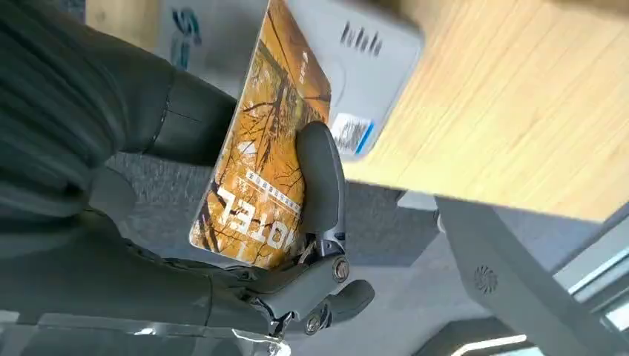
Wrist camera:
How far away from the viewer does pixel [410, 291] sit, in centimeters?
199.8
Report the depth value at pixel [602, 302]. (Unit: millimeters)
2198
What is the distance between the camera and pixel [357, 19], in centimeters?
14.9
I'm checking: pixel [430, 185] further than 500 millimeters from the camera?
No
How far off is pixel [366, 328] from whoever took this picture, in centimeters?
215.2
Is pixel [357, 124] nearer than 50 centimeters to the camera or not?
Yes
